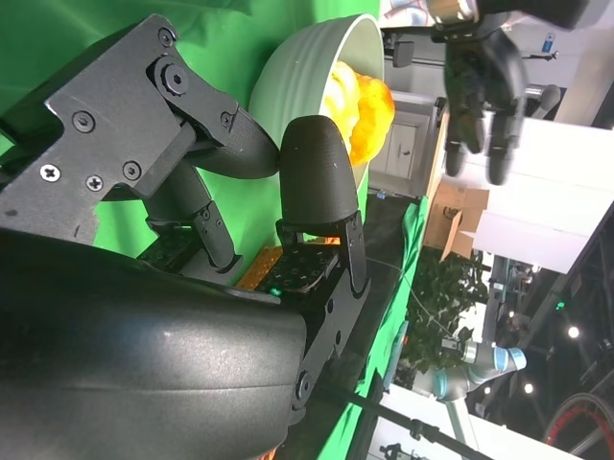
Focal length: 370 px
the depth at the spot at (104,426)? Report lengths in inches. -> Approximately 2.6 inches
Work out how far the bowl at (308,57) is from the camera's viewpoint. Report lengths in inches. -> Approximately 12.1 inches
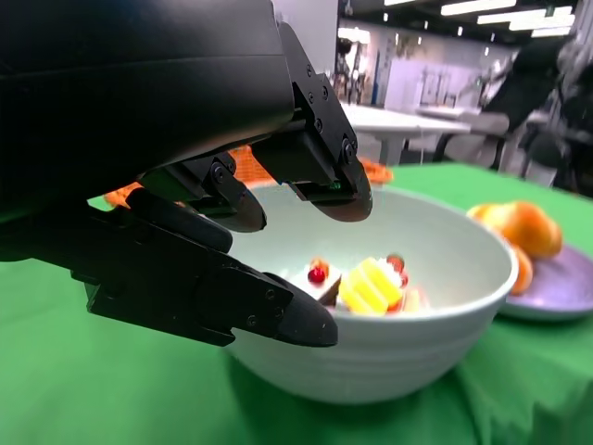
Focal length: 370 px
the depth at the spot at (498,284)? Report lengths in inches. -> Approximately 8.5 inches
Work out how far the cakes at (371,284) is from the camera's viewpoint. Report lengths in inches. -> Approximately 9.3 inches
